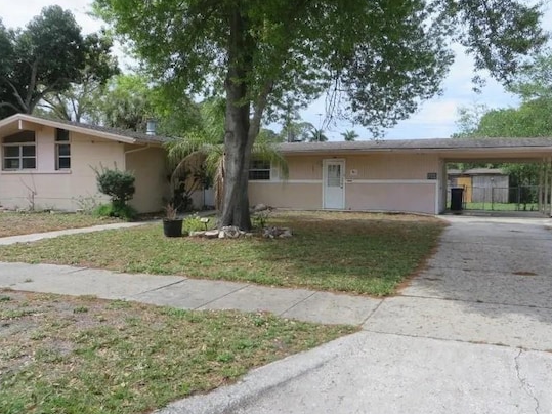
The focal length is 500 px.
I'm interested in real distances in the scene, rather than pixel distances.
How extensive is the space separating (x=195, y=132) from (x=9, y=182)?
27.4 feet

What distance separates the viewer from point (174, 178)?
1979 centimetres

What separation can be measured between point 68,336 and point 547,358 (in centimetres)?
426

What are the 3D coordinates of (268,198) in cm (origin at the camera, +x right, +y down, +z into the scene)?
(-32, -39, 2260)

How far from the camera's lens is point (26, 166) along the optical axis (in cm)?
1943

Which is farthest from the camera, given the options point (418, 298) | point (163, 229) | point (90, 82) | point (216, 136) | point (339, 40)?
point (90, 82)

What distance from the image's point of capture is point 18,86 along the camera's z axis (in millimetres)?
30721

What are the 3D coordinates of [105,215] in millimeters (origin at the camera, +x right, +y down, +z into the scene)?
(-5619, 290, 16727)

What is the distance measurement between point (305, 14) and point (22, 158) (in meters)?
14.6

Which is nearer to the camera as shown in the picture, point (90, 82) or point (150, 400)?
point (150, 400)

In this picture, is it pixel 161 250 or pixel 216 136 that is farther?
pixel 216 136

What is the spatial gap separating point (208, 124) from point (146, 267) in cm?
908

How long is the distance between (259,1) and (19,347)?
7.28m

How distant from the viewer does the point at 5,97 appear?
3051 cm

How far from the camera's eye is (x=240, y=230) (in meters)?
12.2

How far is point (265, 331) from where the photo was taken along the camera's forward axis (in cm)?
489

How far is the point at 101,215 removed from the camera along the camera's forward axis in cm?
1676

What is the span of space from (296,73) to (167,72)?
10.9 ft

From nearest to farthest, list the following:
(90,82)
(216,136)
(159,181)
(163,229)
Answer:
(163,229) < (216,136) < (159,181) < (90,82)

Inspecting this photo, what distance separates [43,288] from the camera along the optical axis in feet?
22.1

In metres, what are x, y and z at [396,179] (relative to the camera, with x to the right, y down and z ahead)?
(4.94, -1.11, 20.37)

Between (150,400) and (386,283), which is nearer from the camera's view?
(150,400)

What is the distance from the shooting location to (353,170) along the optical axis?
69.3ft
